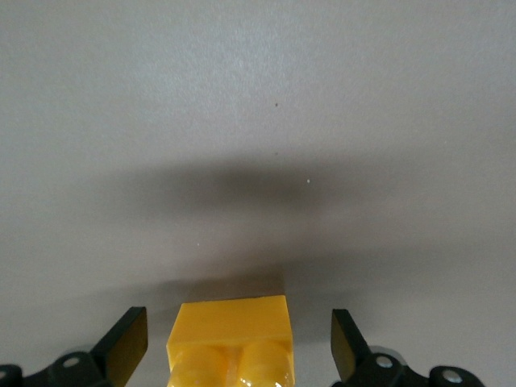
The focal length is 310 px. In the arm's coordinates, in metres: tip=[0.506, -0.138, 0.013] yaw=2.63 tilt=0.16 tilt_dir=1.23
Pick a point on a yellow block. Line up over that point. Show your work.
Yellow block: at (230, 343)
Spot straight below the gripper: (240, 315)
Offset right in the image ≈ -0.004 m
Offset up in the image ≈ -0.005 m
Image right, in the arm's axes = (cos(yaw), sin(yaw)) = (cos(2.63), sin(2.63)) = (-0.872, 0.490)
Image up, in the arm's axes = (-sin(yaw), cos(yaw)) = (-0.490, -0.872)
Move = offset right · image right + offset up · image up = -0.004 · (-0.872, 0.490) + (-0.005) · (-0.490, -0.872) = (0.006, 0.002) m
Target = tip + move = (0.506, -0.138) + (0.006, 0.002) = (0.512, -0.136) m
Length of the move = √(0.006² + 0.002²) = 0.006 m
Already lined up (within 0.02 m)? 0.006 < 0.02, so yes
